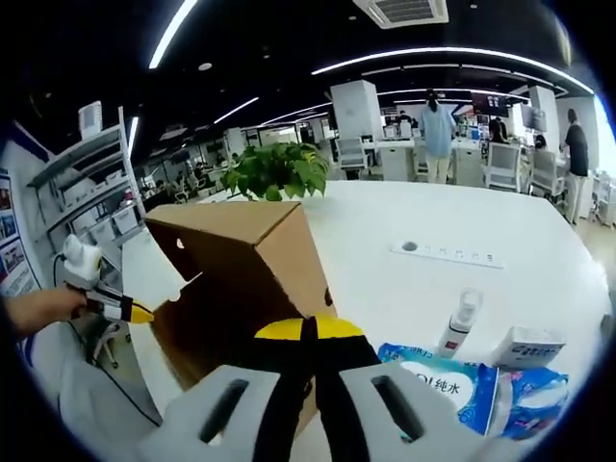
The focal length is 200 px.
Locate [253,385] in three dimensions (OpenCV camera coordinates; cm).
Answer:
(-1.8, 5.1, 4.9)

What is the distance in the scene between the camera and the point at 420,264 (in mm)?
384

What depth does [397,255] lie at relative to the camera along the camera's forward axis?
0.43 m

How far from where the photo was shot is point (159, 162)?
467.6 cm

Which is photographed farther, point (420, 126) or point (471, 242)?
point (420, 126)

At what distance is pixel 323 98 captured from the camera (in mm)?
5134

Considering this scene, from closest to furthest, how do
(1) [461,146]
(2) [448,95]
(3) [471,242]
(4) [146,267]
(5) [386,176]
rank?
(3) [471,242], (4) [146,267], (1) [461,146], (5) [386,176], (2) [448,95]

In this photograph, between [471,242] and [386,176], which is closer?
[471,242]

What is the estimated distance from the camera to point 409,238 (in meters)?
0.48

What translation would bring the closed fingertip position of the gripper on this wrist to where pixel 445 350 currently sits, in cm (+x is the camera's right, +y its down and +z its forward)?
(15.7, 9.7, 4.6)

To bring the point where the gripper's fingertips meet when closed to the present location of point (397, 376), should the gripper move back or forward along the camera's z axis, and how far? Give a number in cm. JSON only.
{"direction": "back", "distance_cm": 7.9}

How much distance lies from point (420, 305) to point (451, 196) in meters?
0.59

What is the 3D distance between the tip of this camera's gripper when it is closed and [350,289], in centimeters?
26.3

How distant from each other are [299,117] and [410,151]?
4145 millimetres

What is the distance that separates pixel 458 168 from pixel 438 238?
2.45m

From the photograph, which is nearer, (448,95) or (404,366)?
(404,366)

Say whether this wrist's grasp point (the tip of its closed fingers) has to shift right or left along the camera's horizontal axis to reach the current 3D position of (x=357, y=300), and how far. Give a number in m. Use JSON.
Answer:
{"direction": "right", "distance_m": 0.076}

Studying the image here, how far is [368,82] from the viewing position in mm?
4237

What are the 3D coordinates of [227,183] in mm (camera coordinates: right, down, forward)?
(-285, -155, 662)

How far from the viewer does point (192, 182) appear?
5.07 m

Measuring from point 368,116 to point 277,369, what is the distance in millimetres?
5475

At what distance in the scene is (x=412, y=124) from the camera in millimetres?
4339

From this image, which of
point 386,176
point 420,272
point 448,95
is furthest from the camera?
point 448,95

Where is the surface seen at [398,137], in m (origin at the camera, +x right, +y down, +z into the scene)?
(2.291, -2.305, 4.446)

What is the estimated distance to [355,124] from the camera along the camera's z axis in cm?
475.8

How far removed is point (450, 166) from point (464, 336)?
2.83 m

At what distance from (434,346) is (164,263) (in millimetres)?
839
